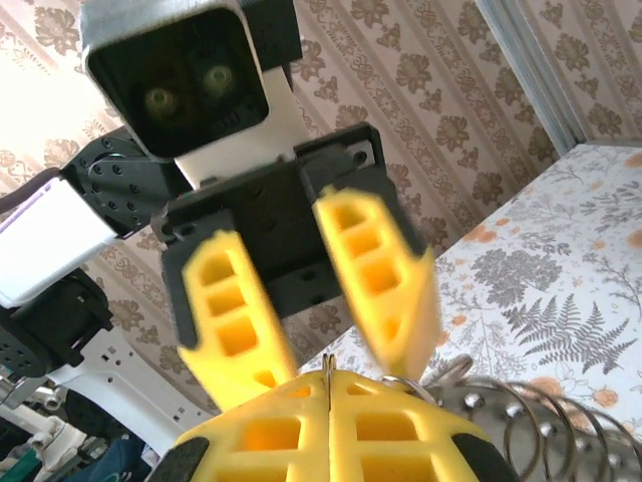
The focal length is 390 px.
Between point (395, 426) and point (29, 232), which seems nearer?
point (395, 426)

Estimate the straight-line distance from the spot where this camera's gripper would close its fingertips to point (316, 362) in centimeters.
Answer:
68.3

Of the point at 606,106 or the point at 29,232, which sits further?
the point at 606,106

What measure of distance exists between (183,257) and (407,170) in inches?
26.62

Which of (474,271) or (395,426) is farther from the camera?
(474,271)

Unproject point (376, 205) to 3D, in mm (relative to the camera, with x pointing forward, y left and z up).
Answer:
(126, -17, 11)

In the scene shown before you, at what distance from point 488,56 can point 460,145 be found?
0.16 metres

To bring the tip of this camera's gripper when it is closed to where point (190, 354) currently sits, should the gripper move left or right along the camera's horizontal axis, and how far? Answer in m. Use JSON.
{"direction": "left", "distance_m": 0.038}

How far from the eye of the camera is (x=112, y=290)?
743 mm

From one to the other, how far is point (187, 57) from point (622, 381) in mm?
453

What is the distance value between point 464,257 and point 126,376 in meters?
0.55

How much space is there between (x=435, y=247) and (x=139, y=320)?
24.08 inches

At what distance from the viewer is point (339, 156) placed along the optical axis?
14.3 cm

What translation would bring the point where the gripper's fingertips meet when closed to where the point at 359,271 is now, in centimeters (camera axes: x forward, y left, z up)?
(1.8, -0.9, 2.7)

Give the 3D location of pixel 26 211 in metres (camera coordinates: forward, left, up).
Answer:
(0.278, 0.213, 0.021)

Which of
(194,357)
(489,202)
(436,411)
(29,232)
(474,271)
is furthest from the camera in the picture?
(489,202)

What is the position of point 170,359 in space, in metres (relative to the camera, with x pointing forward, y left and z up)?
(0.797, 0.315, -0.244)

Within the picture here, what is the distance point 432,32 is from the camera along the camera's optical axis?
691 mm

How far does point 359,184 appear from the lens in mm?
132

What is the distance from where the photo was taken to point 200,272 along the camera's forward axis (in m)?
0.12

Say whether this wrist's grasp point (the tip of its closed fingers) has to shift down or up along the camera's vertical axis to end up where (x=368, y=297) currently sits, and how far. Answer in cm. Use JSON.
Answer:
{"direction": "up", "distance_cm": 2.0}

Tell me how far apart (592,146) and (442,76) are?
29.1 centimetres

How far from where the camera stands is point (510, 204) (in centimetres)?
72.2

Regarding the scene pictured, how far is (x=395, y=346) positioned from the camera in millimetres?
99

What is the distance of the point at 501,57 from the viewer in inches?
28.35

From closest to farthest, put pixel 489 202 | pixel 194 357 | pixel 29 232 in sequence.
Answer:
pixel 194 357
pixel 29 232
pixel 489 202

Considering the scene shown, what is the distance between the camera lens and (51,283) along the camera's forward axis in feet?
1.07
